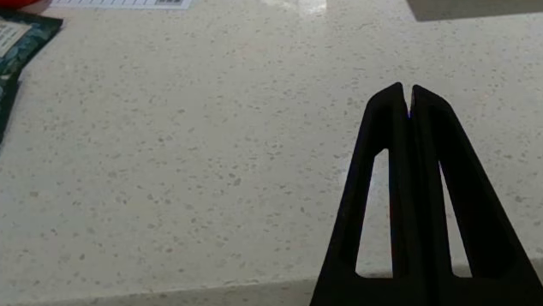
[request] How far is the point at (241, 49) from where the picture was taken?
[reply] 0.413 m.
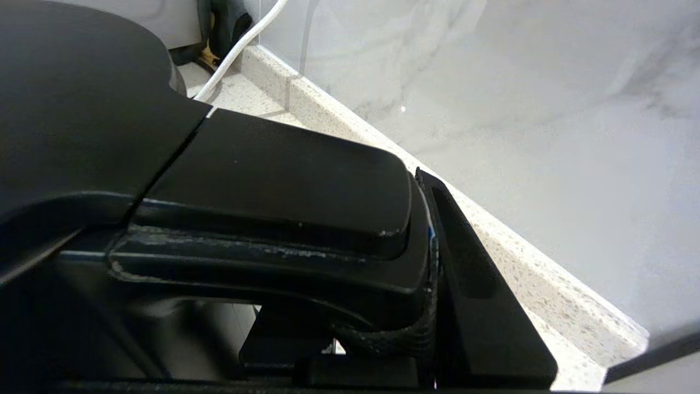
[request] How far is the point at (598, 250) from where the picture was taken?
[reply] 0.259 m.
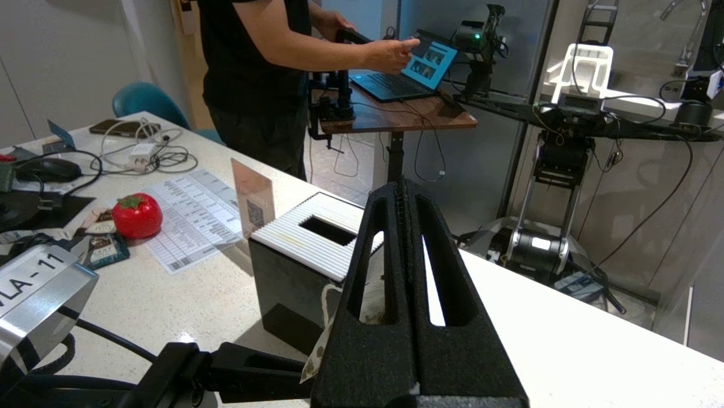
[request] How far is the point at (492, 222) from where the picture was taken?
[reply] 1.711 m.
